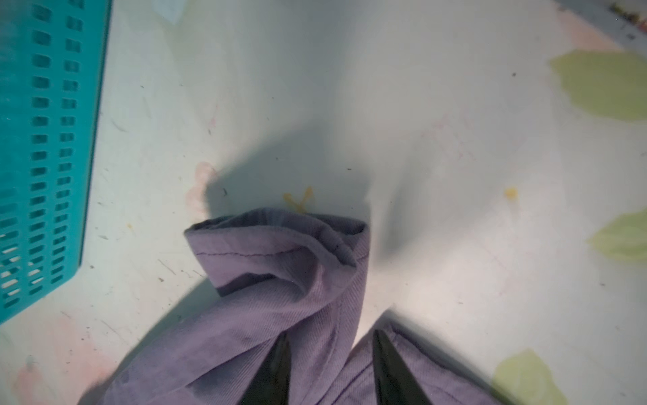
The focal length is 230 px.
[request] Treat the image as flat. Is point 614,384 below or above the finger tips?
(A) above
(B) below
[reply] (B) below
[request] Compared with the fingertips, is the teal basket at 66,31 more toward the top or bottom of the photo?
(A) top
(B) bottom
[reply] (A) top
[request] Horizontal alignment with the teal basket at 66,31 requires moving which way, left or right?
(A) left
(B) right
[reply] (A) left
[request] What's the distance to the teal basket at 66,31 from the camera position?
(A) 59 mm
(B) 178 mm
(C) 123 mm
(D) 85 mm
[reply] (C) 123 mm
